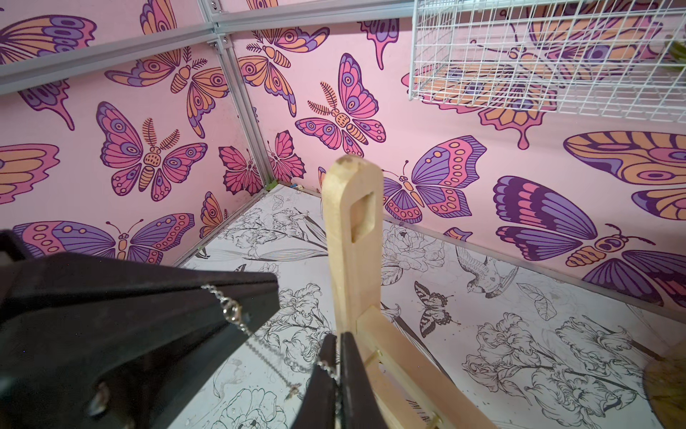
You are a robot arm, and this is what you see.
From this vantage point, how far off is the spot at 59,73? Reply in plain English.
Measured from the camera, the spot at 59,73 is 0.377 meters away.
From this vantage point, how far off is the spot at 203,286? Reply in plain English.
Measured from the camera, the spot at 203,286 is 0.092 meters away.
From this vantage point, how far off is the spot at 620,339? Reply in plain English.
Measured from the camera, the spot at 620,339 is 0.357 meters away.
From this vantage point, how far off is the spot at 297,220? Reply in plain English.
Measured from the camera, the spot at 297,220 is 0.625 meters away.
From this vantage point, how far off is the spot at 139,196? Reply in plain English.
Measured from the camera, the spot at 139,196 is 0.530 meters away.
